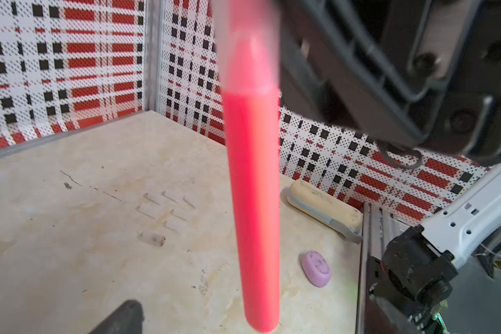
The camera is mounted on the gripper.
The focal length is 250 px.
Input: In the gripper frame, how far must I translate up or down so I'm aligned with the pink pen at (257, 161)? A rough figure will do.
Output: Up 59 millimeters
